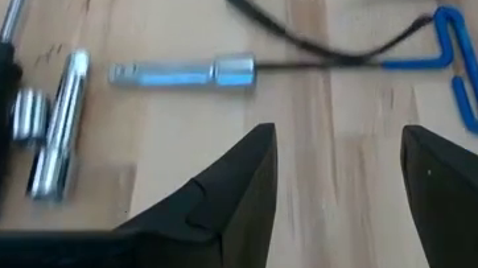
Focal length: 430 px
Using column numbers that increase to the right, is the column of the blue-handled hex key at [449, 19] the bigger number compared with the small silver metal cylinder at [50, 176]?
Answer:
yes
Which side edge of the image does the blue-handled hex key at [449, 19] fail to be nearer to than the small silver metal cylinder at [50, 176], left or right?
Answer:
left
